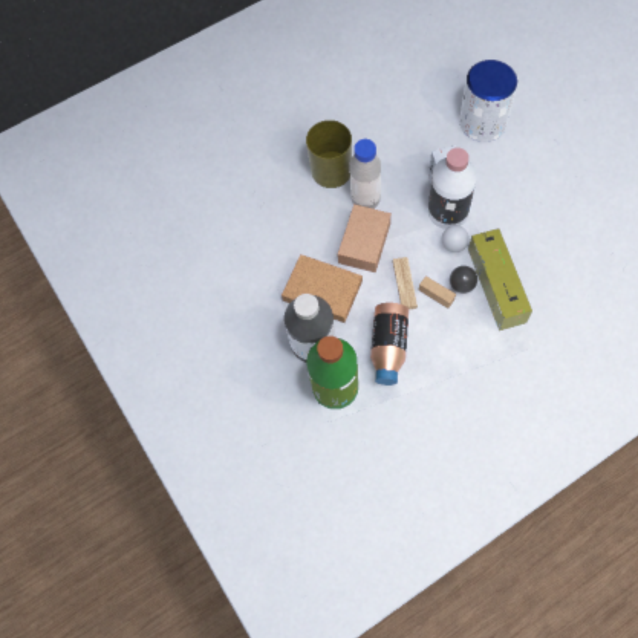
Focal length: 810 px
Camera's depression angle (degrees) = 68
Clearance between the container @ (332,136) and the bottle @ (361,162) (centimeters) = 1.6
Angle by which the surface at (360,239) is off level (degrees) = 0
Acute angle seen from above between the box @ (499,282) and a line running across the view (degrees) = 75
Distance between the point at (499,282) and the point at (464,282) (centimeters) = 4.8
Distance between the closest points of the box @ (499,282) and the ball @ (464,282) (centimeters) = 0.7
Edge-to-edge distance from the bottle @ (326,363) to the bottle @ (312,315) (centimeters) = 1.0
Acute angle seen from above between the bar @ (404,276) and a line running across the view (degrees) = 82
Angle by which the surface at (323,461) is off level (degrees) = 0
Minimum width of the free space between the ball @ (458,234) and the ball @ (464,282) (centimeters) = 2.5
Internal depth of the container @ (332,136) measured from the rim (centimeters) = 7.8
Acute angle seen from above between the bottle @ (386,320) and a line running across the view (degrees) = 84
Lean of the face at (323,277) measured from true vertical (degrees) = 90
